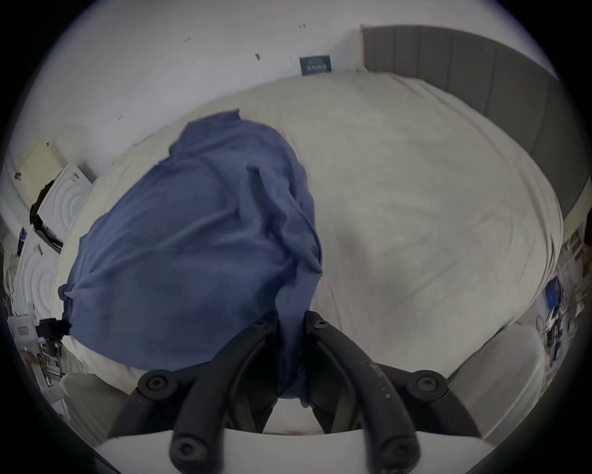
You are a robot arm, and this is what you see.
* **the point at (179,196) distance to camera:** 8 inches
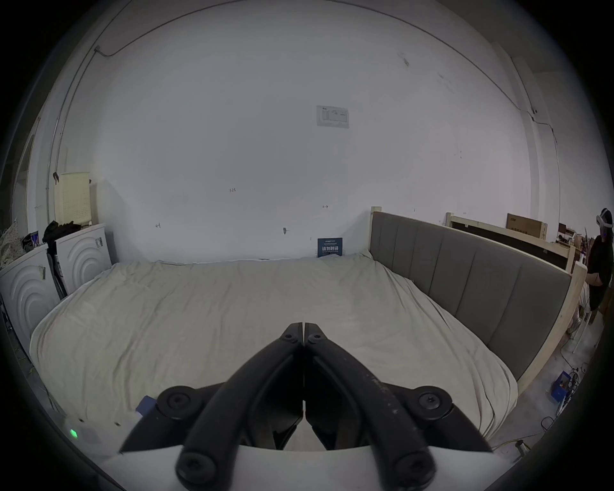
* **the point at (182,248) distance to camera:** 45 inches
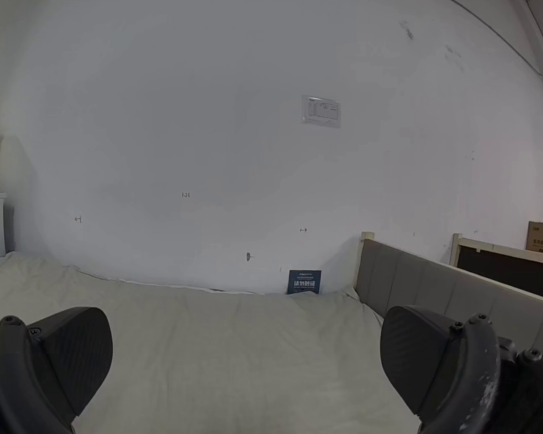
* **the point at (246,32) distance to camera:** 43 inches
